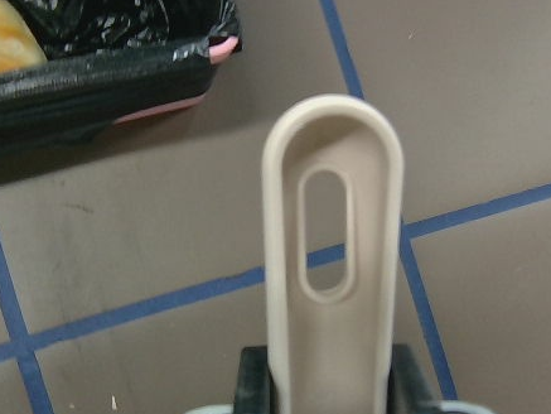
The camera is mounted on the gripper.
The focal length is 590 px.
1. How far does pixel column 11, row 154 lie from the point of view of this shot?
Close to 345 mm.
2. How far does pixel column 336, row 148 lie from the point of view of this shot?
Close to 137 mm.
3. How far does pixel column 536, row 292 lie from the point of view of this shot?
Close to 390 mm.
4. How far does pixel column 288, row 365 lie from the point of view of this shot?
Close to 138 mm.
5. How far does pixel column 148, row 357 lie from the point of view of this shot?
Close to 345 mm.
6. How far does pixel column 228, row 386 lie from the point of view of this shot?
Close to 350 mm.
